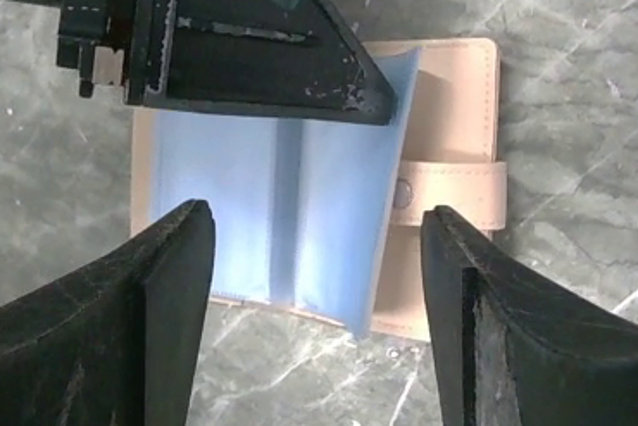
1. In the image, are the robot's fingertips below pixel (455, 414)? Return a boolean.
False.
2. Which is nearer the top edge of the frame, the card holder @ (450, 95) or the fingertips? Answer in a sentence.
The card holder @ (450, 95) is closer to the top edge than the fingertips.
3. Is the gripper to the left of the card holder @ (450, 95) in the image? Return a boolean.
True
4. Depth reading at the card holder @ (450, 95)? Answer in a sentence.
It's 9.6 in away.
